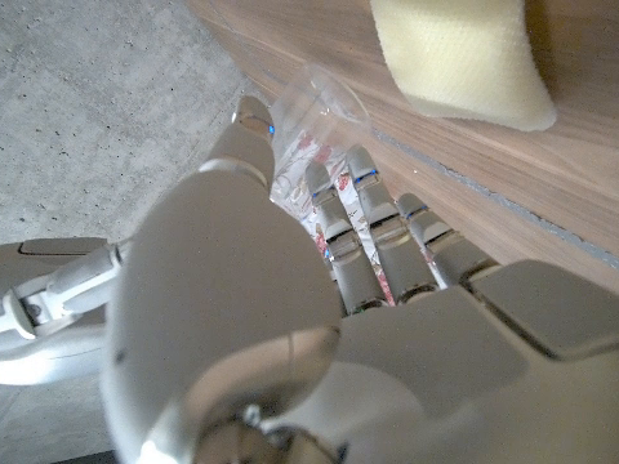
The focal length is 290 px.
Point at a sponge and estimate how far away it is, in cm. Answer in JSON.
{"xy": [455, 40], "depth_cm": 12.2}
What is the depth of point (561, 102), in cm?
13.3
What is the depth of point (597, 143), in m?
0.136
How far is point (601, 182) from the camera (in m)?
0.154
